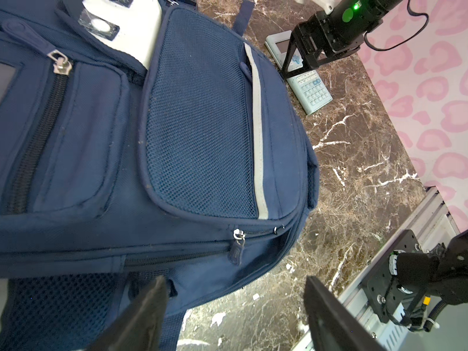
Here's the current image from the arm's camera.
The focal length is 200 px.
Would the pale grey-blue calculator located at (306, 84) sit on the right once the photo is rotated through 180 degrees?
No.
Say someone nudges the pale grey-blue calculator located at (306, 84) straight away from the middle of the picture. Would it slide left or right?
Right.
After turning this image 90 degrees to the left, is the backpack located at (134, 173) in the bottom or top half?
Bottom.
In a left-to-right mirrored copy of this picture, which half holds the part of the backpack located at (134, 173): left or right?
Right.
